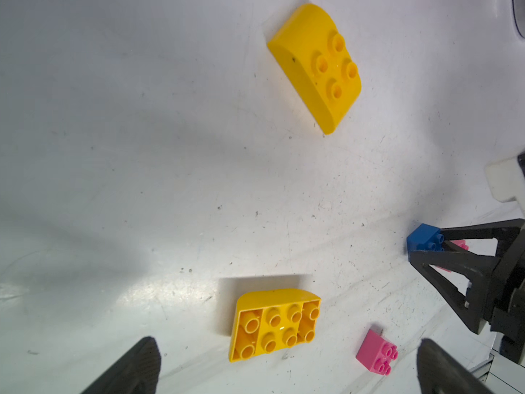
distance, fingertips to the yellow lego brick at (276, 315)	2.4 inches.
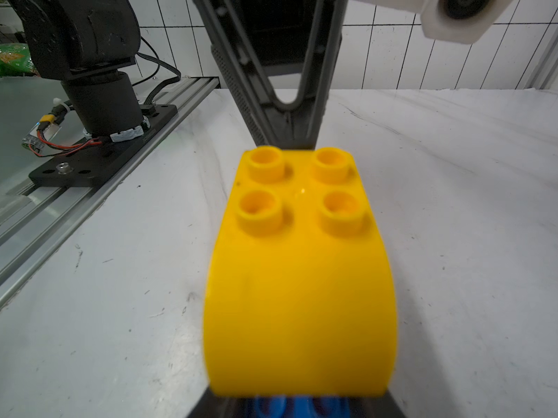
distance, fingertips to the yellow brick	2.3 inches.
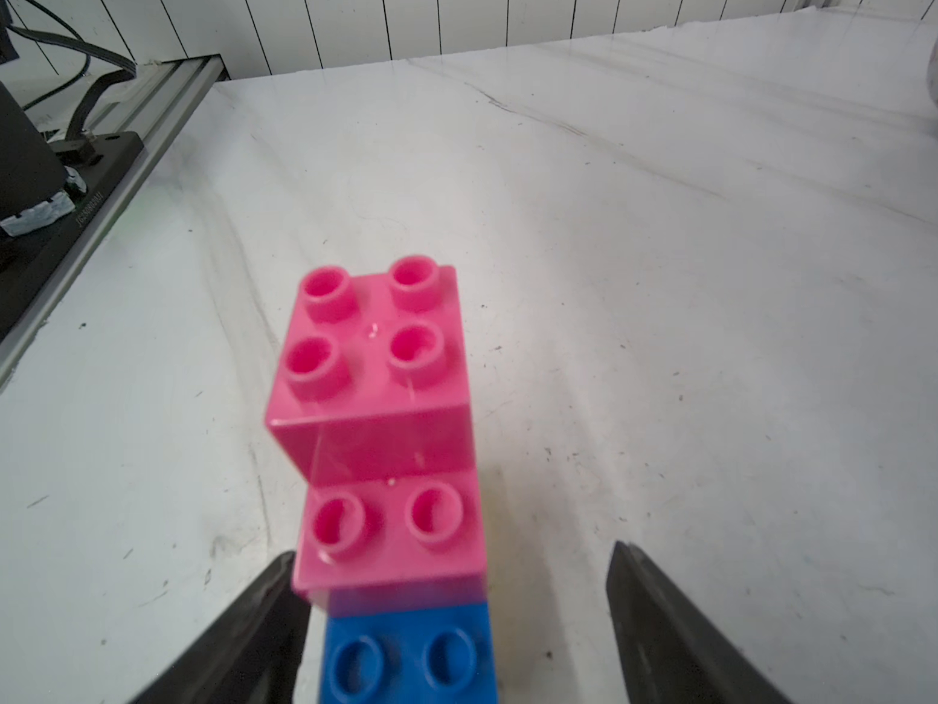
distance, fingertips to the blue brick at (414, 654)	1.0 inches.
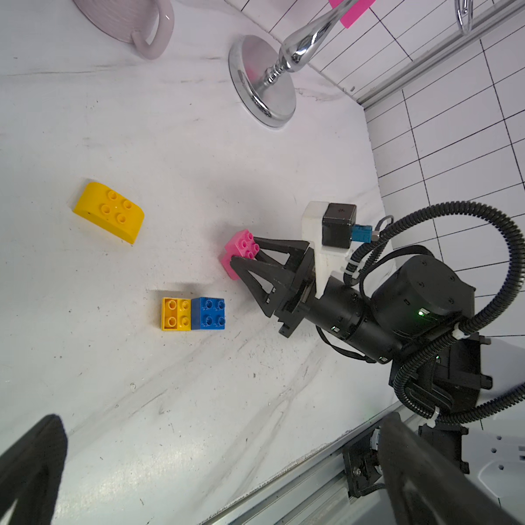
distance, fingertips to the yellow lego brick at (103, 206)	9.5 inches.
